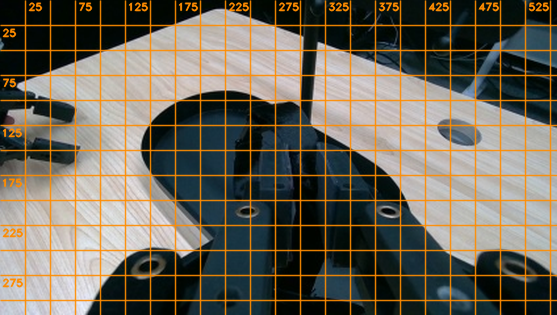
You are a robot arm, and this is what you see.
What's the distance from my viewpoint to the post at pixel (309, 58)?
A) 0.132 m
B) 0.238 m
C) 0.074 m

B) 0.238 m

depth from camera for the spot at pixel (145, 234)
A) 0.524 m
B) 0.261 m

B) 0.261 m

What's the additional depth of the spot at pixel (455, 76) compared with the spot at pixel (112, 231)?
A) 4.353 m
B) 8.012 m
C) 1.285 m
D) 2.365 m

C) 1.285 m

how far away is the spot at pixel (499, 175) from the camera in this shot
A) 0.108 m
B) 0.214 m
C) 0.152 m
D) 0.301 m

D) 0.301 m

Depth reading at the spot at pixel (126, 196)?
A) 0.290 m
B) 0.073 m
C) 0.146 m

A) 0.290 m

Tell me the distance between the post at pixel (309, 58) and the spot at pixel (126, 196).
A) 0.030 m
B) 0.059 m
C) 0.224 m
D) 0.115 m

C) 0.224 m

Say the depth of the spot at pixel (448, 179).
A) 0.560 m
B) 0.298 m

B) 0.298 m

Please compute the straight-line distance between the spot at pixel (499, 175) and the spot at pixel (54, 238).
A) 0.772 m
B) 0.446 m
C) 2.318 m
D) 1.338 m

B) 0.446 m

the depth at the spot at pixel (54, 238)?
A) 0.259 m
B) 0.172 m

A) 0.259 m

